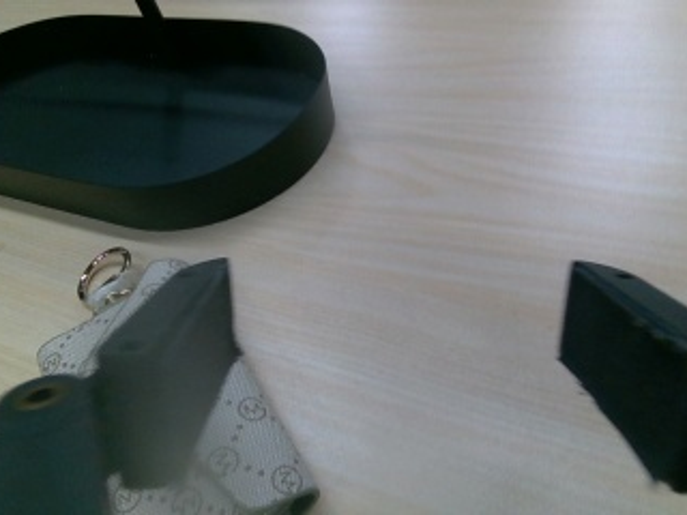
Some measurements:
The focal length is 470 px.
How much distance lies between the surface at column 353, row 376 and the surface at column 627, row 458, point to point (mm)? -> It comes to 90mm.
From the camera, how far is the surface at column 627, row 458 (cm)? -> It's about 13.8cm away.
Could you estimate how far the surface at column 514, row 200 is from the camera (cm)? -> Looks like 20.9cm.
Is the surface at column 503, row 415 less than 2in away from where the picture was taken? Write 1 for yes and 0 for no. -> 0
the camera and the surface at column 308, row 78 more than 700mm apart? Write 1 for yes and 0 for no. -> 0
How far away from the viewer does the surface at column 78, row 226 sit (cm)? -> 24.3cm from the camera.
